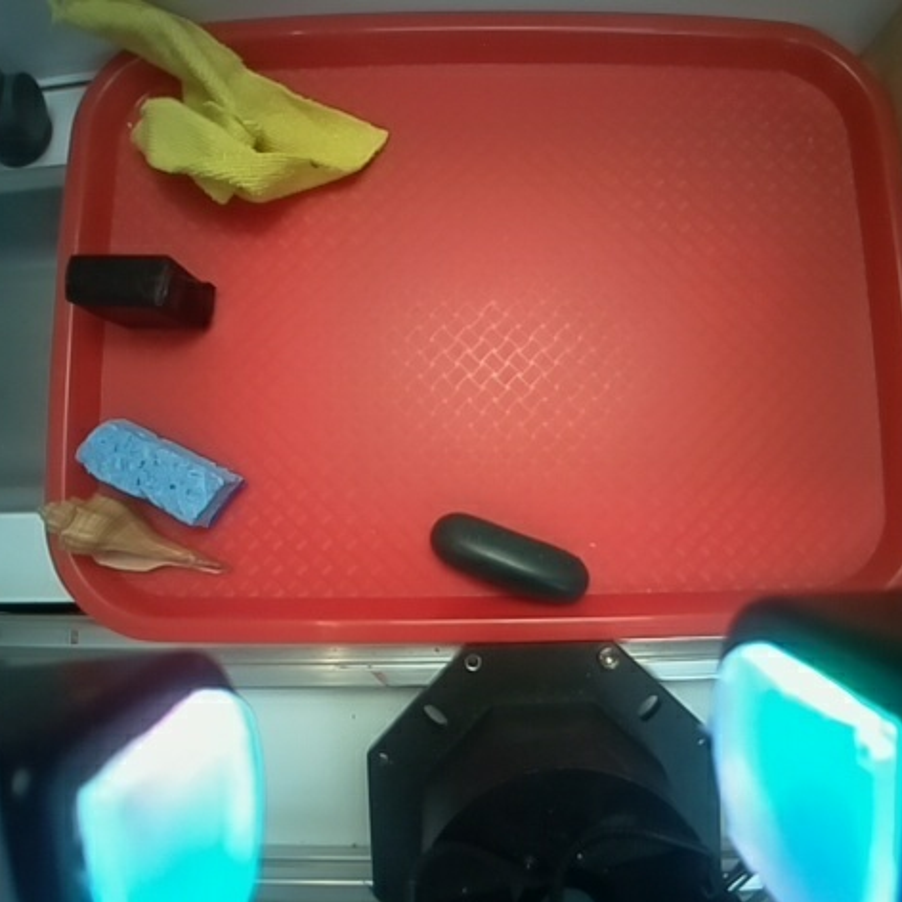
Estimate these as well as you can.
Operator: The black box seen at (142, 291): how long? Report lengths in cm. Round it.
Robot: 6 centimetres.
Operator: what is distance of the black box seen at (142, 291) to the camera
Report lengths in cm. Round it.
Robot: 25 centimetres.
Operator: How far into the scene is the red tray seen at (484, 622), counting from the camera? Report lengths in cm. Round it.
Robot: 27 centimetres.
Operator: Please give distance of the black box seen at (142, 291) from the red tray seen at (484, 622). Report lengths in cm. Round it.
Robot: 20 centimetres.
